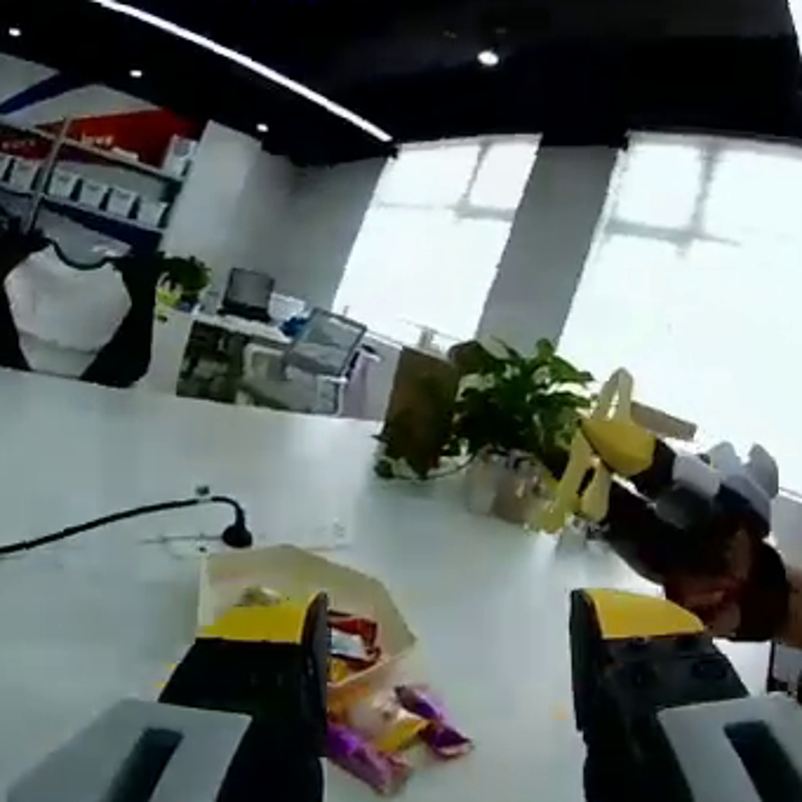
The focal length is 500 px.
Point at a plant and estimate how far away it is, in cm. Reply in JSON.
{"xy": [520, 405], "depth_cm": 98.6}
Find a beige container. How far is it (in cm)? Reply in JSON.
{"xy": [290, 570], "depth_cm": 47.6}
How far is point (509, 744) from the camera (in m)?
0.329
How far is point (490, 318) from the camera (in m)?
3.127
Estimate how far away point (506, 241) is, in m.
3.151
